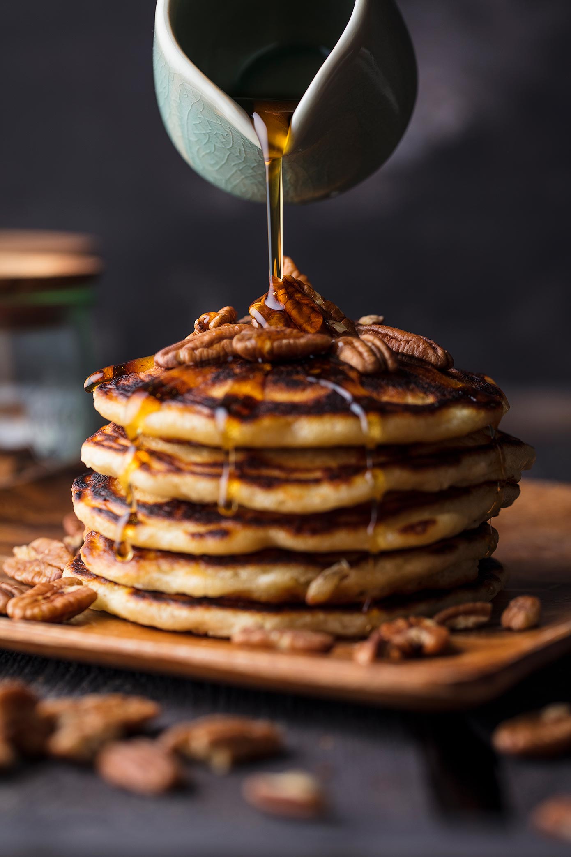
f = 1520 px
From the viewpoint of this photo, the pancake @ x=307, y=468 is 40 centimeters away.
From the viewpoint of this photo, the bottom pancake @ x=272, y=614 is 40 centimeters away.
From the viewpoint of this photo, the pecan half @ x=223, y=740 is 35 centimeters away.
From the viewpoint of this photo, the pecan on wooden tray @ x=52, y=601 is 41 centimeters away.
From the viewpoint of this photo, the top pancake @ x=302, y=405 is 40 centimeters away.
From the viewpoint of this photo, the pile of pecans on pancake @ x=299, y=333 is 42 centimeters away.
